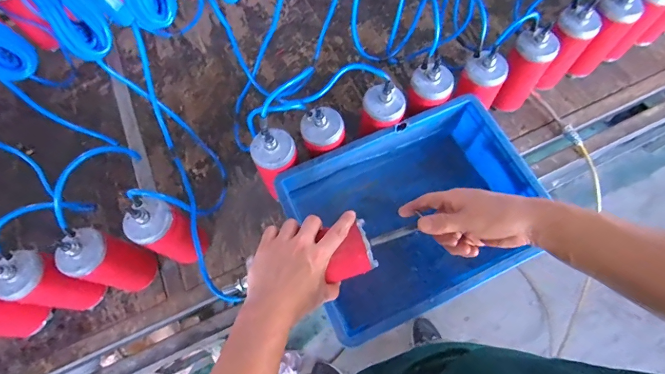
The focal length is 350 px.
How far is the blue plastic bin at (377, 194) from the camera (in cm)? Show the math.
Opposite edges: (340, 287), (548, 195)
Real size ≈ 40.6 cm
Apparent size = √((548 - 340)² + (287 - 195)²) = 227 px
Depth = focal length · real size / apparent size = 350 · 40.6 / 227 = 62.6 cm
